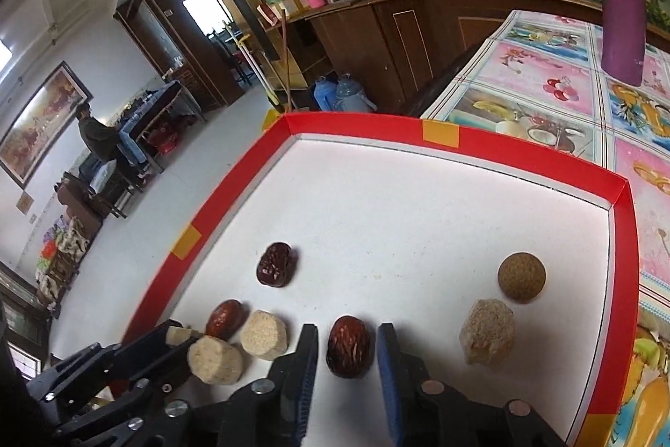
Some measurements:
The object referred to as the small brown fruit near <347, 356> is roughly 0.03 meters long.
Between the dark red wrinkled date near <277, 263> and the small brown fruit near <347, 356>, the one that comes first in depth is the small brown fruit.
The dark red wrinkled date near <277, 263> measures 0.02 meters across.
